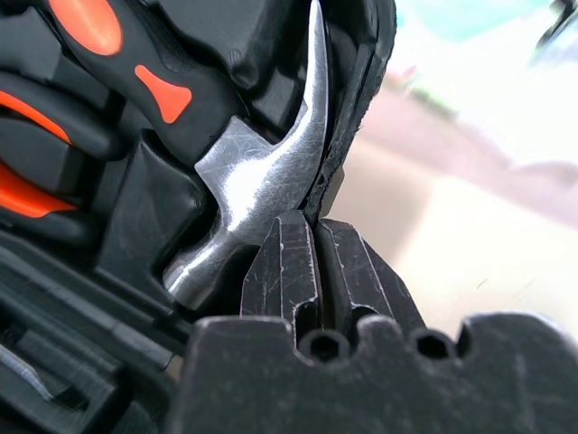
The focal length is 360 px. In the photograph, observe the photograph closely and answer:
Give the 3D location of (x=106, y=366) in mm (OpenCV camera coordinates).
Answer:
(-45, 38, 88)

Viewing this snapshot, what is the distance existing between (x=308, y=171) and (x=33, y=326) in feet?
0.284

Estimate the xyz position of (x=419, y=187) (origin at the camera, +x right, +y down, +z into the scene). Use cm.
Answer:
(7.9, -1.6, 21.1)

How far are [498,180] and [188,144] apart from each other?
0.197 meters

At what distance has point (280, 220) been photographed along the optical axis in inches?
3.47

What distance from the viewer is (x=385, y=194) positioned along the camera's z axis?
20.7cm

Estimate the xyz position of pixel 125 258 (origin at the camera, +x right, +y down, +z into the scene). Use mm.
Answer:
(-48, 13, 107)

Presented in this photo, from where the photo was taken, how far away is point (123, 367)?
89 millimetres

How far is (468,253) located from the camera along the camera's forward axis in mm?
186

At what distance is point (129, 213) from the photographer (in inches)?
4.11

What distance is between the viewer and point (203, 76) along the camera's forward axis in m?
0.094

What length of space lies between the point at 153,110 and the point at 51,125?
0.062m

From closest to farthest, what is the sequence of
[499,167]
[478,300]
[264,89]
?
1. [264,89]
2. [478,300]
3. [499,167]

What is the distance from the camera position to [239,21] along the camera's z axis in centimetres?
8.9

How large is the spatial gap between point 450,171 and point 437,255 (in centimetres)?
6.4

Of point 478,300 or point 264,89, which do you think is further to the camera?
point 478,300

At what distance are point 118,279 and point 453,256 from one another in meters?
0.157

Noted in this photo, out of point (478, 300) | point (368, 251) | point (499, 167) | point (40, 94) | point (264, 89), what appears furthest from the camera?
point (499, 167)

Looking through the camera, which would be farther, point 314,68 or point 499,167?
point 499,167

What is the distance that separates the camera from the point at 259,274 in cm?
6.8

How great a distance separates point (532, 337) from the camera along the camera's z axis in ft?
0.131
